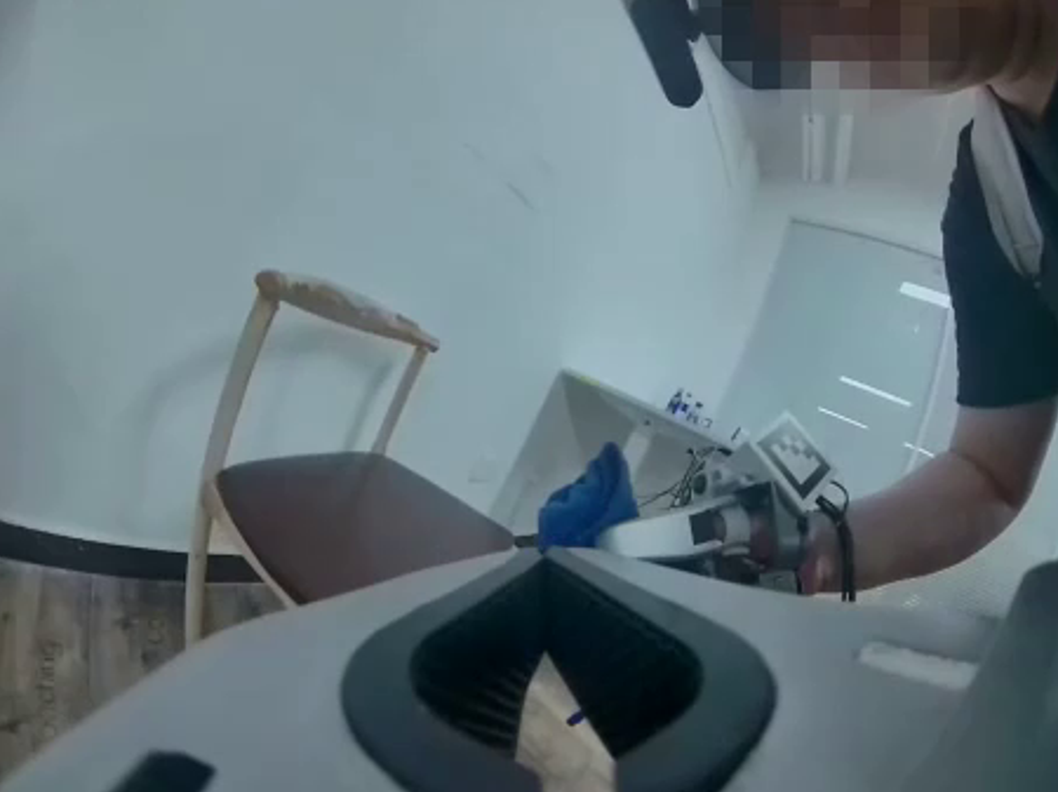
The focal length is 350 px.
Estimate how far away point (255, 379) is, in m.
0.550
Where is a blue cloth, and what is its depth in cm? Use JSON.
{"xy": [584, 508], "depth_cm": 20.3}
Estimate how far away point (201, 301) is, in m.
0.446
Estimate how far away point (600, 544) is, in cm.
20.6
